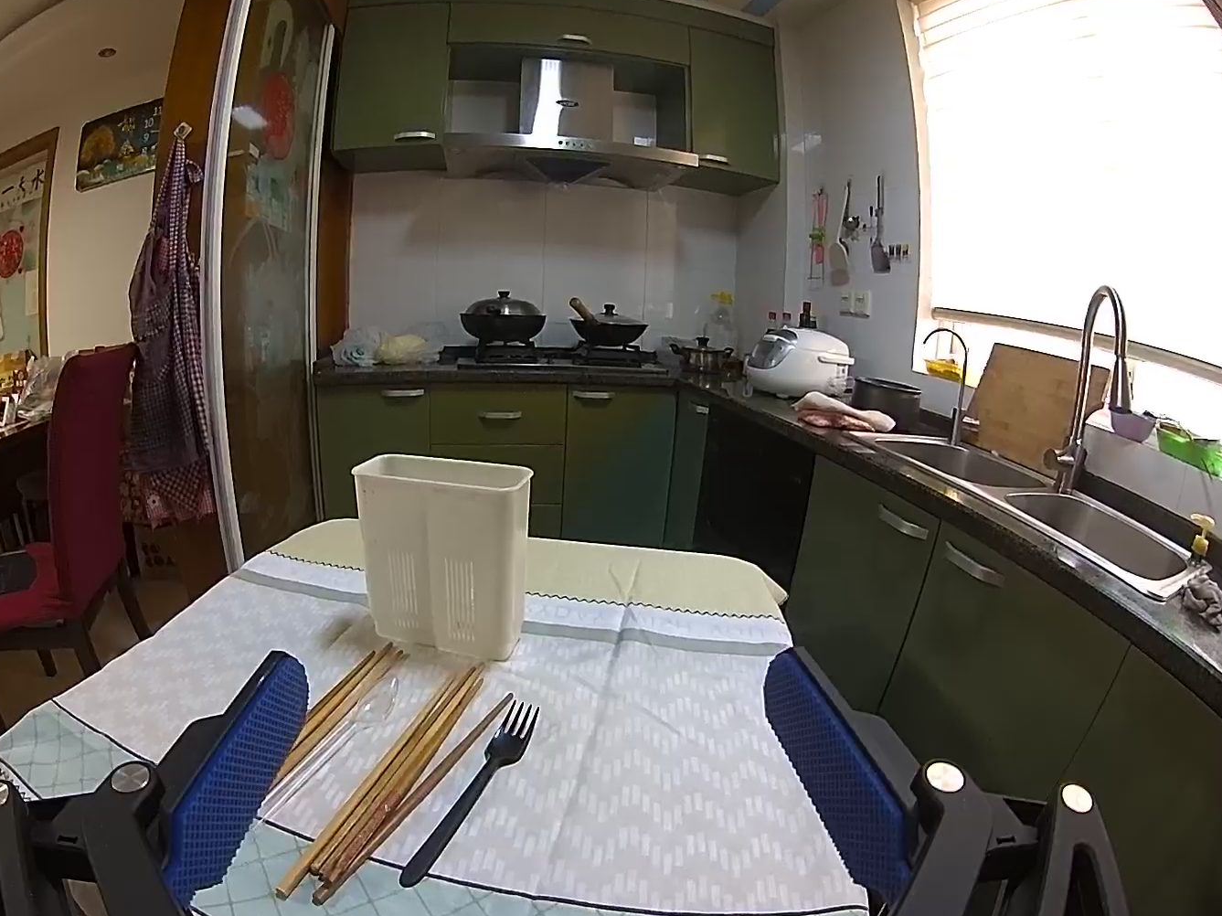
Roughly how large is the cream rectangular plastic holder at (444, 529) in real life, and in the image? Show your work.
Real size ≈ 16.5 cm
Edges: (431, 644), (443, 458)
Size in the image = √((443 - 431)² + (644 - 458)²) = 186 px
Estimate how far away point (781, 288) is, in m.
1.957
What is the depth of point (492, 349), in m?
2.102
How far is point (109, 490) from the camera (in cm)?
114.8
